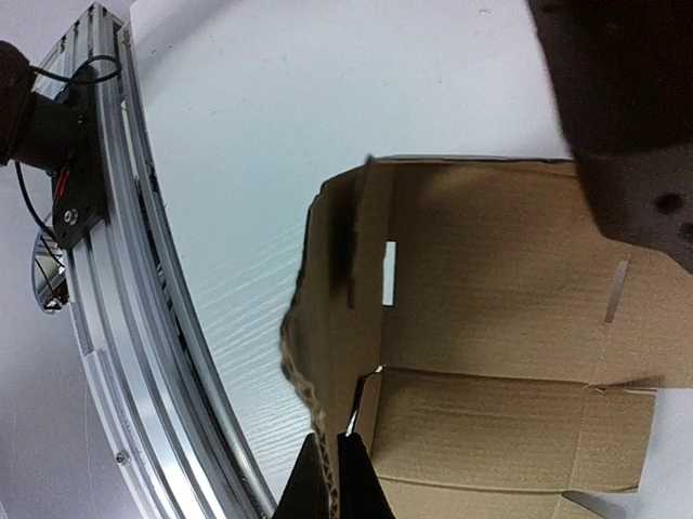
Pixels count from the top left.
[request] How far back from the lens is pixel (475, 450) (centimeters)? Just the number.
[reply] 15.8
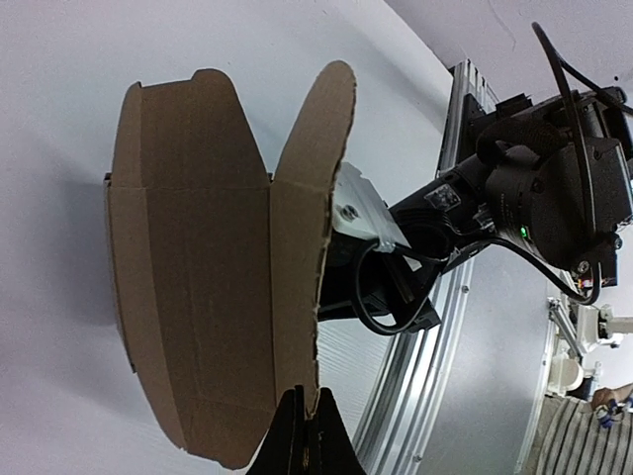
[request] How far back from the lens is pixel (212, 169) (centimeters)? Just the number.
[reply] 12.2
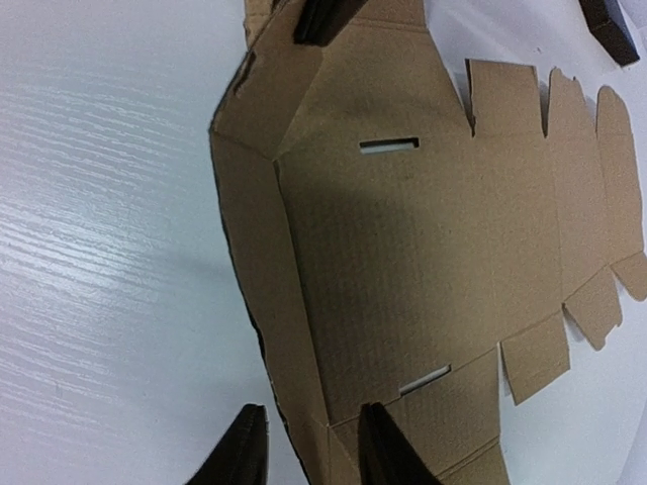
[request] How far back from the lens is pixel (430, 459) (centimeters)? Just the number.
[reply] 14.8
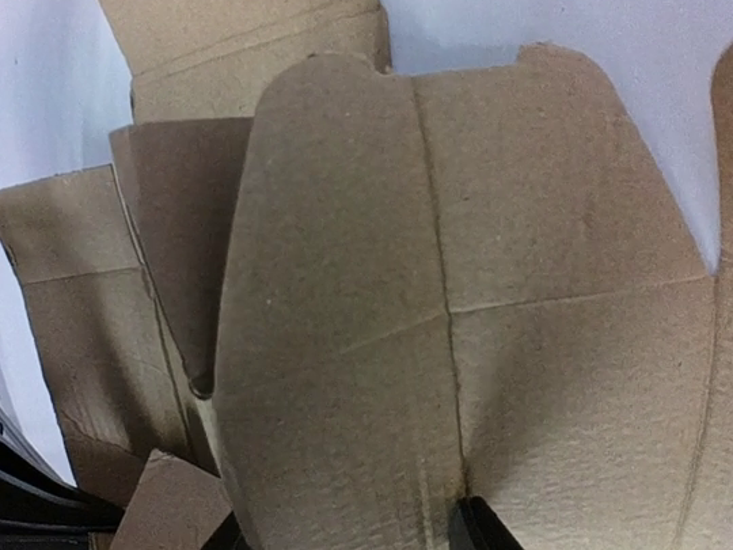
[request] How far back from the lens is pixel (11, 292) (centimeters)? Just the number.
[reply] 26.4
